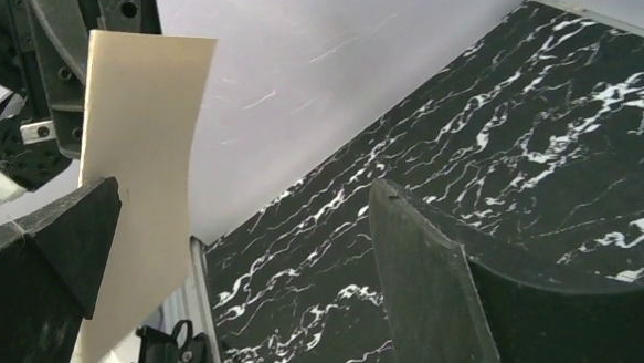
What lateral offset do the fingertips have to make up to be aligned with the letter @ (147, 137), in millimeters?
My estimate is 30 mm left.
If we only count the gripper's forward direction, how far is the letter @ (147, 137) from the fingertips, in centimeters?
1.6 cm from the fingertips.
